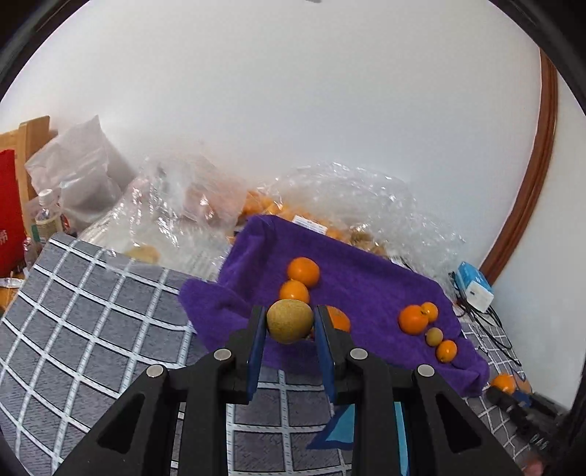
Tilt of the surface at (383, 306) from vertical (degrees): 86
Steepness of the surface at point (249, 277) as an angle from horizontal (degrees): 58
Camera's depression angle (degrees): 30
